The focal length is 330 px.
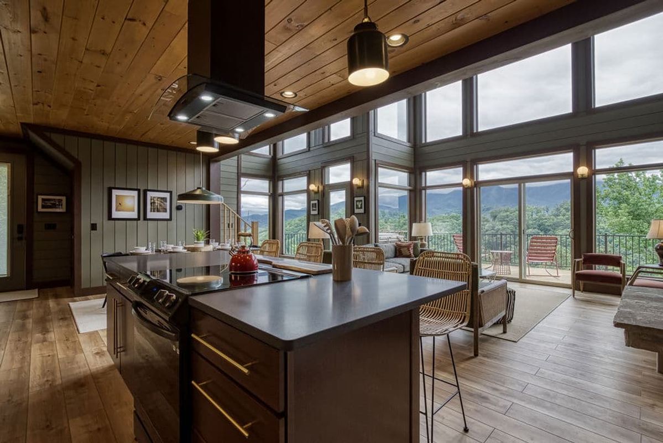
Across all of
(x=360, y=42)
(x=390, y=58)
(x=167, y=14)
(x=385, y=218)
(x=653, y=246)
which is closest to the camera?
(x=360, y=42)

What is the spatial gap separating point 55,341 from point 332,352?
146 inches

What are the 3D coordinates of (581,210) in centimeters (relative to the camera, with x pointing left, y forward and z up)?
(-451, 591, 19)

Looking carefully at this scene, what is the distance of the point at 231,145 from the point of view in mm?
5695

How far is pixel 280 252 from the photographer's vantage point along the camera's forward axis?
9312 millimetres

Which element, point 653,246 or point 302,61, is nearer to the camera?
point 302,61

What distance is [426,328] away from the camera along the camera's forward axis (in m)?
1.93

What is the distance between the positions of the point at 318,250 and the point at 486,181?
5463 mm

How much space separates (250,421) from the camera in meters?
1.02

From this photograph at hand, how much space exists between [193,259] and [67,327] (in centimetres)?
236

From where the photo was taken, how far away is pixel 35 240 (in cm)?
589

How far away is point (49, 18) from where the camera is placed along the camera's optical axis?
90.7 inches

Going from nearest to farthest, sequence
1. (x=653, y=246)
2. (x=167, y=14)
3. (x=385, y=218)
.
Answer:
(x=167, y=14) → (x=653, y=246) → (x=385, y=218)

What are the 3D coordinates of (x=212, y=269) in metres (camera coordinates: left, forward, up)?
(0.79, 2.16, -0.32)

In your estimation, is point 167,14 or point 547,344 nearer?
point 167,14

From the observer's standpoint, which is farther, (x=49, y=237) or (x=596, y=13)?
(x=49, y=237)

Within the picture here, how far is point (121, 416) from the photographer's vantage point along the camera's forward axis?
214cm

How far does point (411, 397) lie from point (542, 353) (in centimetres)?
231

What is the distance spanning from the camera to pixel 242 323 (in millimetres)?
1012

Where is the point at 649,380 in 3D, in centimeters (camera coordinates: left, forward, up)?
(-243, 251, -122)

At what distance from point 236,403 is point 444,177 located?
7.64m

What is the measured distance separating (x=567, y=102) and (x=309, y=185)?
5865mm

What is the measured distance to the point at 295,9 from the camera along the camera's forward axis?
2.14 metres
